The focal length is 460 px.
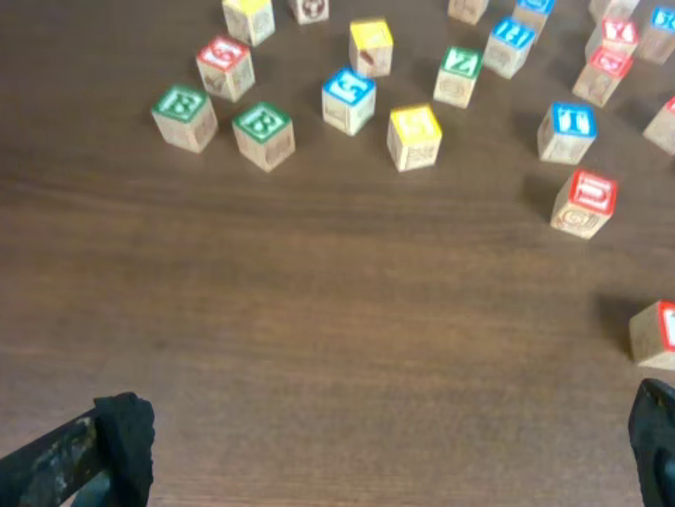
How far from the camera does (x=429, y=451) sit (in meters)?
0.247

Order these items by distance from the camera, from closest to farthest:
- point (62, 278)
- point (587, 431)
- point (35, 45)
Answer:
point (587, 431), point (62, 278), point (35, 45)

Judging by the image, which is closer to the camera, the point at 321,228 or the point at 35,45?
the point at 321,228

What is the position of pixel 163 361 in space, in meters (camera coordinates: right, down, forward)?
(-0.100, 0.062, 0.274)

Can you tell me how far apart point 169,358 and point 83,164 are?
0.547ft

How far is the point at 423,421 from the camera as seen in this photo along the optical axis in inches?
10.01

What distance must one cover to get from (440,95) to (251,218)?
18.7 cm

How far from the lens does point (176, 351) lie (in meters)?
0.277

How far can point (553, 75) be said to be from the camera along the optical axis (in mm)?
392

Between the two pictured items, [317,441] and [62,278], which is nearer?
[317,441]

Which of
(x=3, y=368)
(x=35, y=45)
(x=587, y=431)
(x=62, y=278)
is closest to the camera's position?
(x=587, y=431)

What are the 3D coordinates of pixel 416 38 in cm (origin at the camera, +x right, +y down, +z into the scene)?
(7.4, -19.7, 41.4)

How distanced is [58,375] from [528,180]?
33.2cm

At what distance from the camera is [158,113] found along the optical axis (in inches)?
12.89

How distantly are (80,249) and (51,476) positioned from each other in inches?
10.52

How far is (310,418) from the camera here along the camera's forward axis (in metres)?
0.256

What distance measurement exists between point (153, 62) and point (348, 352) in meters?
0.299

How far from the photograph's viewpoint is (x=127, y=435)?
0.093 m

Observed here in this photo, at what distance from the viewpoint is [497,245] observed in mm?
308

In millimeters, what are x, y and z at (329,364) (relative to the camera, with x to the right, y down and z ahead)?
(-4, 65, 271)

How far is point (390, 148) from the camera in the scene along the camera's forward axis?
0.345m

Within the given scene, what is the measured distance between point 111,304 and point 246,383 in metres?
0.099

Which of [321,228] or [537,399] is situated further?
[321,228]
